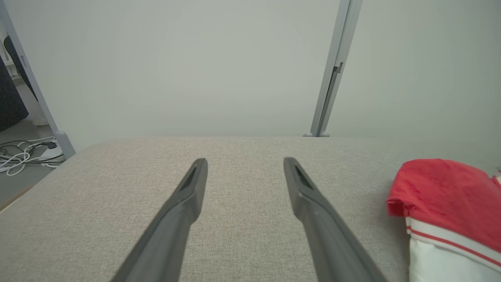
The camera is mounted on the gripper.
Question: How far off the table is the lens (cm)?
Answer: 19.9

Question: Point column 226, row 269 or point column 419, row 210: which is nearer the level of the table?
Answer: point column 226, row 269

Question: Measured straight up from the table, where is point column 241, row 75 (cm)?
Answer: 8.5

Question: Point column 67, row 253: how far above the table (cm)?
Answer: 0.0

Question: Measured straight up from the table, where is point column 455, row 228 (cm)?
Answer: 3.7

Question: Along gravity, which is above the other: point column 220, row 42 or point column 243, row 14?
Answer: point column 243, row 14

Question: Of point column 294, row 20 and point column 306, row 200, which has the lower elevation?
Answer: point column 306, row 200

